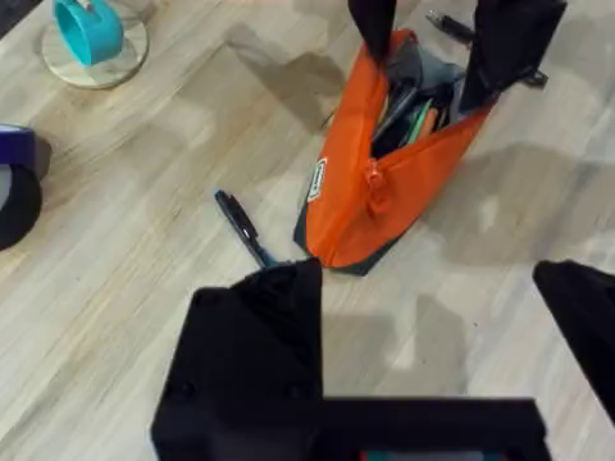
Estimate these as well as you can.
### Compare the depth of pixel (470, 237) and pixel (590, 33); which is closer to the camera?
pixel (470, 237)

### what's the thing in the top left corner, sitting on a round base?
A teal cup

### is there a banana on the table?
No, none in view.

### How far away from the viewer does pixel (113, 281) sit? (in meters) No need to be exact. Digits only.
0.42

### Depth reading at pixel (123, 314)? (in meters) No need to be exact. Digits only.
0.41

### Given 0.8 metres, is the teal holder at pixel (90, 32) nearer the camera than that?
yes

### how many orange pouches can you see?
There is one orange pouch.

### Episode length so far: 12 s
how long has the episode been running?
12 s

